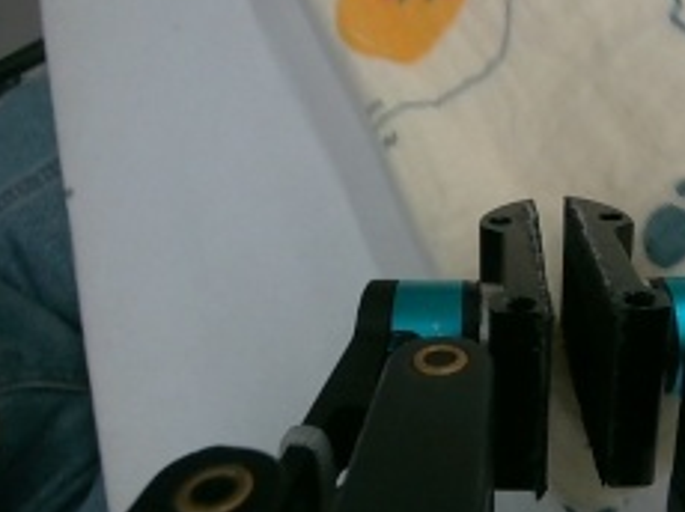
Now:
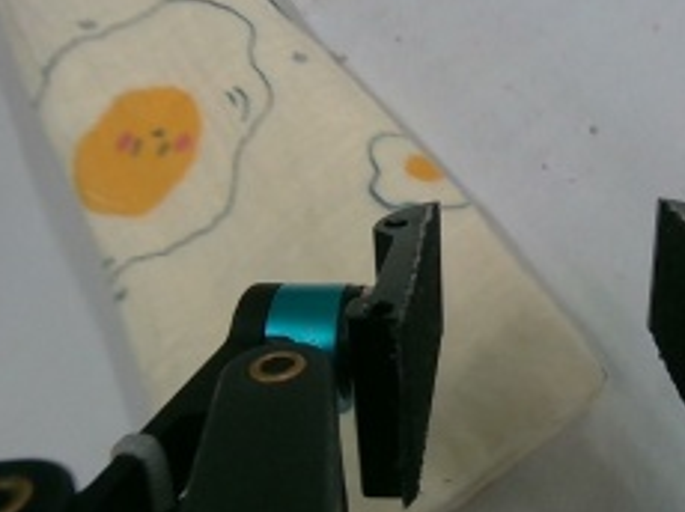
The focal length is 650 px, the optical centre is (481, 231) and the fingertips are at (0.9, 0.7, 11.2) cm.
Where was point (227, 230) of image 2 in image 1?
[504, 76]
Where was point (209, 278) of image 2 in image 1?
[489, 130]
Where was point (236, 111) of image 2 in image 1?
out of view
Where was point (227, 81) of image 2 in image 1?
out of view
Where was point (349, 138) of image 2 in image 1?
out of view
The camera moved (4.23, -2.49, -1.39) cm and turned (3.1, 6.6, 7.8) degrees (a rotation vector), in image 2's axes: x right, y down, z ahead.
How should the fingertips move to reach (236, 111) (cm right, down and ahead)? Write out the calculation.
In image 1: out of view, so can't triangulate
Estimated depth ≈ 17.8 cm
Right of the camera = (x − centre x) × depth / focal length = (236 − 481) × 17.8 / 650 = -6.7 cm
Down from the camera = (y − centre y) × depth / focal length = (111 − 231) × 17.8 / 650 = -3.3 cm
Offset = (right, down, depth) − fingertips = (-6.7, -3.3, 17.8) − (0.9, 0.7, 11.2) = (-7.6, -4.0, 6.6) cm
Between the fingers? no
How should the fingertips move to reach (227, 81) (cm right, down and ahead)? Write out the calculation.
In image 1: out of view, so can't triangulate
Estimated depth ≈ 18.5 cm
Right of the camera = (x − centre x) × depth / focal length = (227 − 481) × 18.5 / 650 = -7.2 cm
Down from the camera = (y − centre y) × depth / focal length = (81 − 231) × 18.5 / 650 = -4.3 cm
Offset = (right, down, depth) − fingertips = (-7.2, -4.3, 18.5) − (0.9, 0.7, 11.2) = (-8.1, -5.0, 7.3) cm
Between the fingers? no
